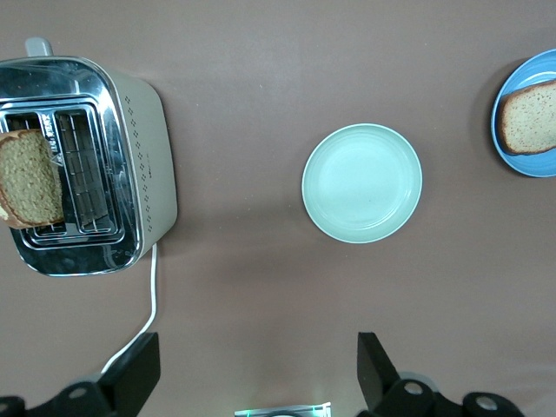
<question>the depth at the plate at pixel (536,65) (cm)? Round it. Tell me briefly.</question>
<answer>Around 53 cm.</answer>
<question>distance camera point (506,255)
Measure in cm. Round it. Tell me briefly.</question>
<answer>It's about 61 cm away.</answer>
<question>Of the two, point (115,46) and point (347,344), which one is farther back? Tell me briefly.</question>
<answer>Point (347,344), it's more distant.</answer>
